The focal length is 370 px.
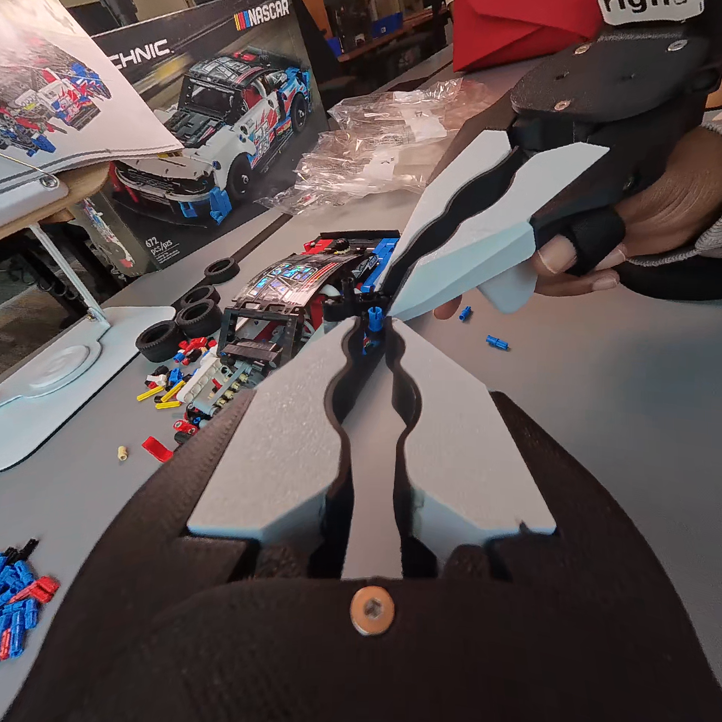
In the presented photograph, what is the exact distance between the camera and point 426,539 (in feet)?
0.239

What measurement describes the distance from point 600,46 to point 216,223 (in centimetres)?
56.4

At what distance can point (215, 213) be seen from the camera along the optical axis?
594 millimetres

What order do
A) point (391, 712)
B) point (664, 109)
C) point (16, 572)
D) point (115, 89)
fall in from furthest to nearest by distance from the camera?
point (115, 89) → point (16, 572) → point (664, 109) → point (391, 712)

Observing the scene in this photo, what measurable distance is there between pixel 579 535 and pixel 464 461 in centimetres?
2.3

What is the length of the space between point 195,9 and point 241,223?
26.7cm

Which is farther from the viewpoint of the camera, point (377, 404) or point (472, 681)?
point (377, 404)

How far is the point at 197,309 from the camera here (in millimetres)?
409

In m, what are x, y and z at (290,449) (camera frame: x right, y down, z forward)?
(-0.015, 0.019, 0.080)

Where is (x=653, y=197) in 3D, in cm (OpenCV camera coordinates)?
(13.1, -7.3, 16.1)

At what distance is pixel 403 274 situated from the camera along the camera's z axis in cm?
16.0

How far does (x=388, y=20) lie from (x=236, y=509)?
13.729 feet

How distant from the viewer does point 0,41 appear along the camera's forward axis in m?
0.337

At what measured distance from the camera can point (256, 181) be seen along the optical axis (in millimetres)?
617

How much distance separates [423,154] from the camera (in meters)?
0.506

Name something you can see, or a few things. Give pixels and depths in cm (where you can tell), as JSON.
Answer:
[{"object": "car", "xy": [297, 282], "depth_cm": 27.3}, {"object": "booklet stand", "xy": [42, 373], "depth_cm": 41.5}, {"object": "small blue pin", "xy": [376, 318]}]

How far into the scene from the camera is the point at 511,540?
6.2 centimetres

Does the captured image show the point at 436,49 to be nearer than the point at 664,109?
No
